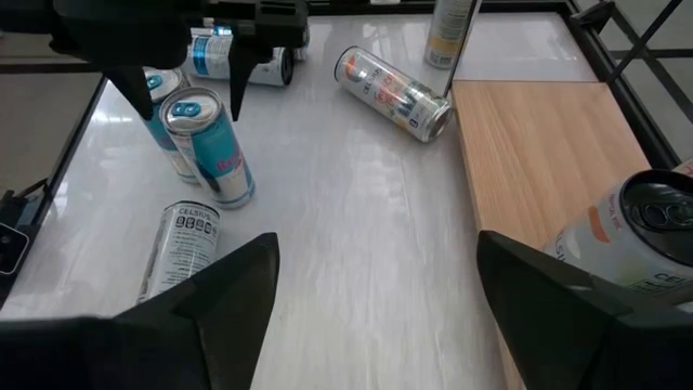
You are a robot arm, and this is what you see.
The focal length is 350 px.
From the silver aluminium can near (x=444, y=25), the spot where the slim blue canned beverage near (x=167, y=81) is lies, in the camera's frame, 29.1 centimeters left, 12.1 centimeters down and 14.7 centimeters back.
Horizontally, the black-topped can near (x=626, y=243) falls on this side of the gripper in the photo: right
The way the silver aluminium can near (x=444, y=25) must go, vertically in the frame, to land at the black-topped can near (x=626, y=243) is down.
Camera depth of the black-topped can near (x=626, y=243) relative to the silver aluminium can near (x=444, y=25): closer.
